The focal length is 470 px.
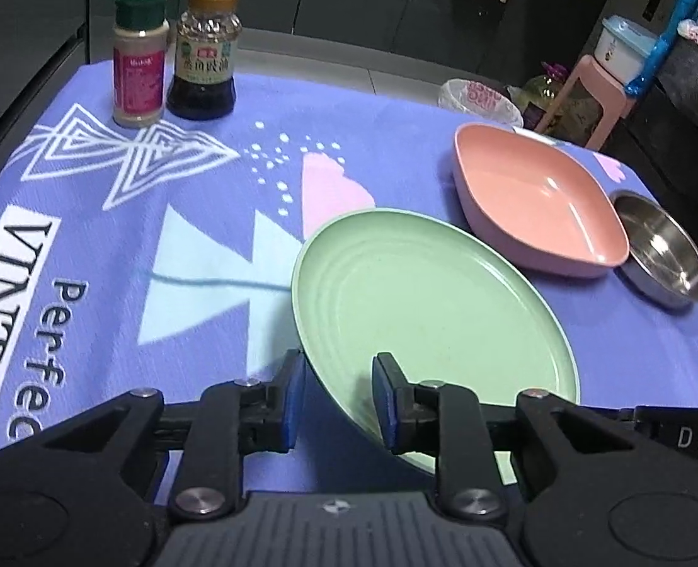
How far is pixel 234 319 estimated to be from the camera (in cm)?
21.6

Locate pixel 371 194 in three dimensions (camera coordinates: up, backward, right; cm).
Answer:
(5.7, -30.0, 1.5)

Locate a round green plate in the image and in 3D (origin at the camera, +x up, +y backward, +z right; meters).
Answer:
(431, 311), at (-0.012, -0.202, 0.036)

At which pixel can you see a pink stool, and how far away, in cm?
[607, 94], 98.1 cm

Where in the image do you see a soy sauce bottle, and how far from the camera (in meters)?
(205, 46), 0.270 meters

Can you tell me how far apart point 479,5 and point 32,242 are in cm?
152.9

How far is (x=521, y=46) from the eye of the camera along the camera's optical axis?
4.680 feet

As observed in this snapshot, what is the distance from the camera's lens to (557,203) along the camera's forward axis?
0.348 m

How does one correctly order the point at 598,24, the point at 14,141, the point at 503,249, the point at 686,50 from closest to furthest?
the point at 503,249 < the point at 14,141 < the point at 686,50 < the point at 598,24

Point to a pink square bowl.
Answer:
[532, 201]

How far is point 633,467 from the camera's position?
0.208ft

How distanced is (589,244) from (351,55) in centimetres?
135.1

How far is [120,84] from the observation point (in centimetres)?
26.1

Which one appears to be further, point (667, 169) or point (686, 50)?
point (667, 169)

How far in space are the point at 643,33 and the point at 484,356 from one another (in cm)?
117.6

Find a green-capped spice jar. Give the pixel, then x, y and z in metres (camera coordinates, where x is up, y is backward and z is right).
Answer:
[140, 53], at (0.140, -0.245, -0.128)

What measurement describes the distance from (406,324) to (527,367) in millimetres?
60

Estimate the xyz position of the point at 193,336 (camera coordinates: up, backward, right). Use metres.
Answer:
(-0.025, -0.204, -0.070)

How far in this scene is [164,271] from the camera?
220 millimetres

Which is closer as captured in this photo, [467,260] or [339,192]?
[467,260]

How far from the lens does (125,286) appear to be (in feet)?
0.686

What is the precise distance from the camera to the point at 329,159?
12.25 inches

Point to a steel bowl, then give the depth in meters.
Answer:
(661, 248), 0.363 meters
